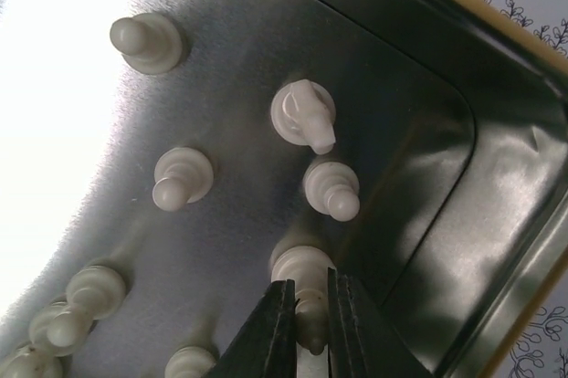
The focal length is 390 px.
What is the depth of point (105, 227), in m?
0.114
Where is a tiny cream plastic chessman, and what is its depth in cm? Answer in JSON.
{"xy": [301, 104], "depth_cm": 9.9}
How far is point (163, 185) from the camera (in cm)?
10.3
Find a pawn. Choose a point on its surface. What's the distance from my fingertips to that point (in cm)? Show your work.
Where the fingertips would meet: at (318, 301), depth ≈ 9.5 cm
Pawn: at (145, 37), depth ≈ 9.7 cm
Forward = object depth − fingertip depth = 9.7 − 9.5 = 0.2 cm
Right of the fingertips ≈ -4.3 cm
Down from the fingertips ≈ -6.5 cm
Distance = √(forward² + right² + down²) = √(0.2² + (-4.3)² + (-6.5)²) = 7.8 cm
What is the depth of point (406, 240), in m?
0.124
